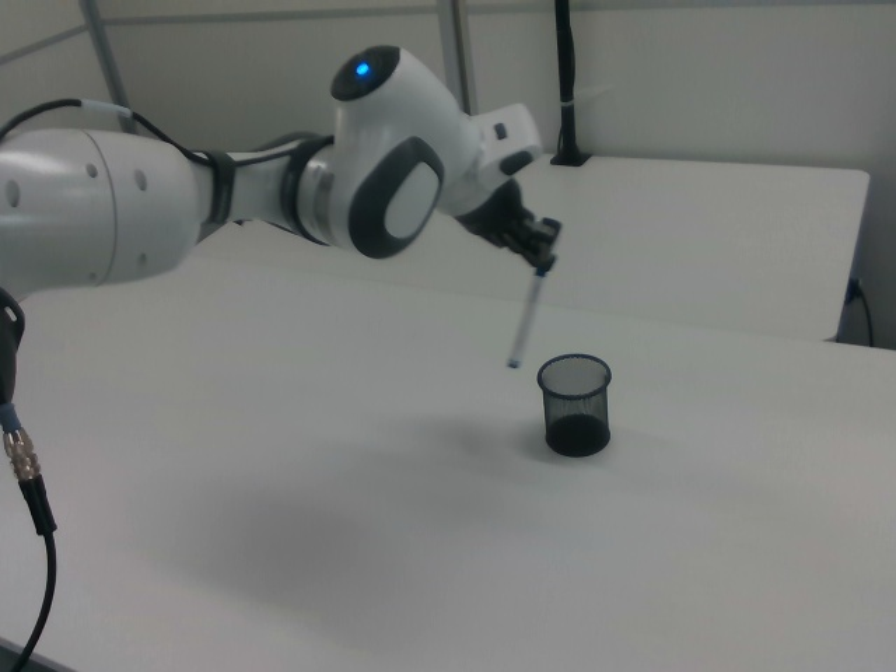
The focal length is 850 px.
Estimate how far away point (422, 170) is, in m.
0.74
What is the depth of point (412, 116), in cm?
73.5
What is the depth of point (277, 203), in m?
0.79
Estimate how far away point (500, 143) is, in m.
0.81
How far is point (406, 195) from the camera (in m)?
0.74
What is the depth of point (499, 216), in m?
0.87
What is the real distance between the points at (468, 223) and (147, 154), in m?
0.37
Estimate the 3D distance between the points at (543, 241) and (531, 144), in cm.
12.4
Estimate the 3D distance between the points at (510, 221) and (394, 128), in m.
0.20
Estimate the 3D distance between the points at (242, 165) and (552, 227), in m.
0.33
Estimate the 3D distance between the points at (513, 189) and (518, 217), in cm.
3.1
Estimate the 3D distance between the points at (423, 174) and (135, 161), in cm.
25.9
